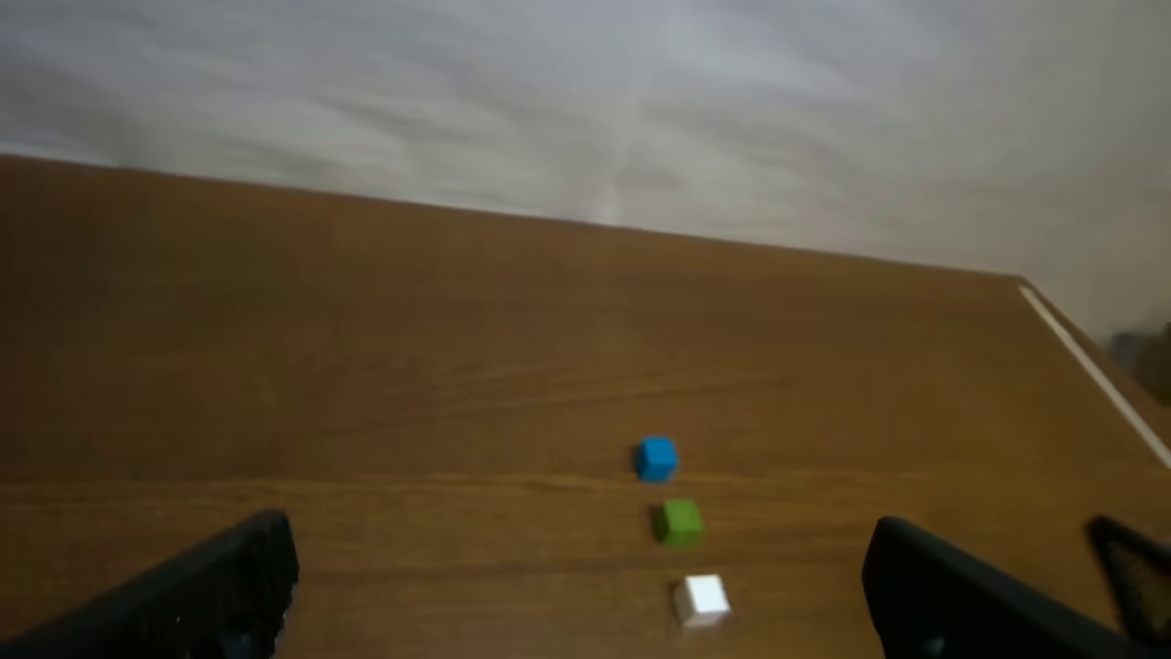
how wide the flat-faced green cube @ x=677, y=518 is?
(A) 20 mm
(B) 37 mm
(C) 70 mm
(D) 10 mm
(B) 37 mm
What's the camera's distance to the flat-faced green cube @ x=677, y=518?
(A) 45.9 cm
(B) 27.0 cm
(A) 45.9 cm
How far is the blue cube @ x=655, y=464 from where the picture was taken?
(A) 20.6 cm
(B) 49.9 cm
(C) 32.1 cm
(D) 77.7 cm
(B) 49.9 cm
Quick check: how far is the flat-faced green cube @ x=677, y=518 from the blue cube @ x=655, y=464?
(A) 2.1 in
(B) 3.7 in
(A) 2.1 in
